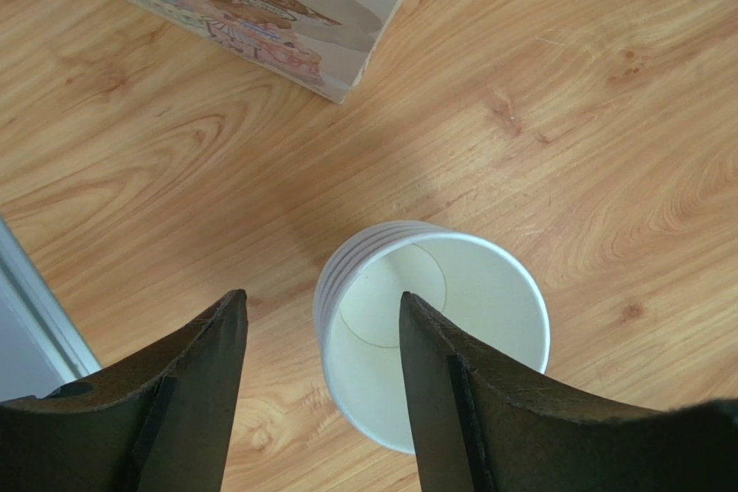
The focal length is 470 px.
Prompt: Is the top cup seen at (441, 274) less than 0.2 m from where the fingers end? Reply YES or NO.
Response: YES.

